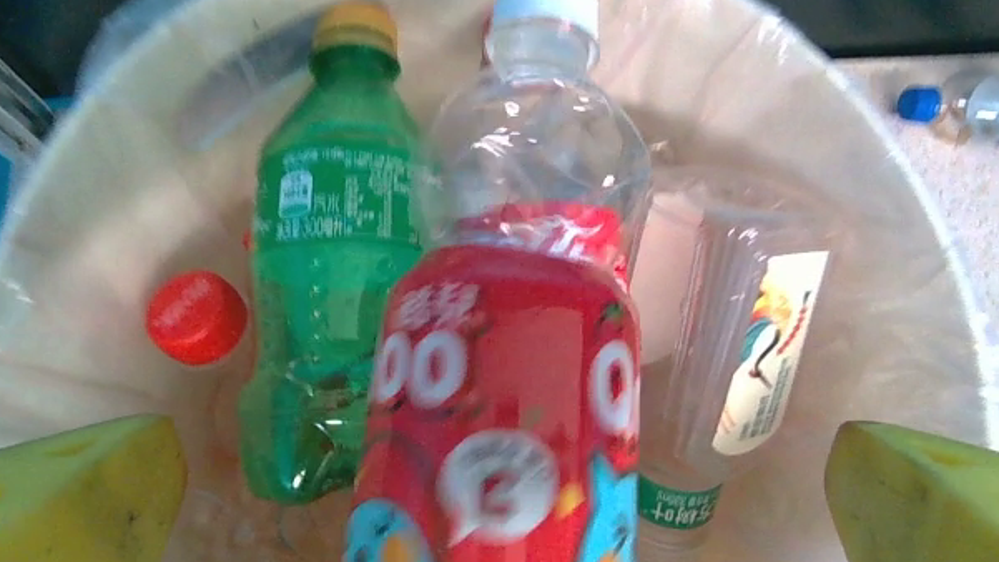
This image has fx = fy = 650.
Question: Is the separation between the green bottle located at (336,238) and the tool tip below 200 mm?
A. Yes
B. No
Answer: A. Yes

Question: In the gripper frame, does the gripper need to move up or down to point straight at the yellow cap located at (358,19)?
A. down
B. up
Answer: B. up

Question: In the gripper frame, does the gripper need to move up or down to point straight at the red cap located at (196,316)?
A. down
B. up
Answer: A. down

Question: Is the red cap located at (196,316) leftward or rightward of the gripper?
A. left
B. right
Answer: A. left

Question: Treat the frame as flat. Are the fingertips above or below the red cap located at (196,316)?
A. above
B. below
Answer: B. below

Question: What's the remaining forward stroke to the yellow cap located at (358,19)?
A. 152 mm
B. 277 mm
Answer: A. 152 mm

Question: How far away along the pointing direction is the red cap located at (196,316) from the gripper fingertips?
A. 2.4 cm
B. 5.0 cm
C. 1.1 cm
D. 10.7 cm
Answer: D. 10.7 cm

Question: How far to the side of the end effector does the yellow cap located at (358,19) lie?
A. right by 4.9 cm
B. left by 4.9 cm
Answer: B. left by 4.9 cm

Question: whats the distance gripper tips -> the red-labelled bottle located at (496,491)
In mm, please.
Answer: 8 mm

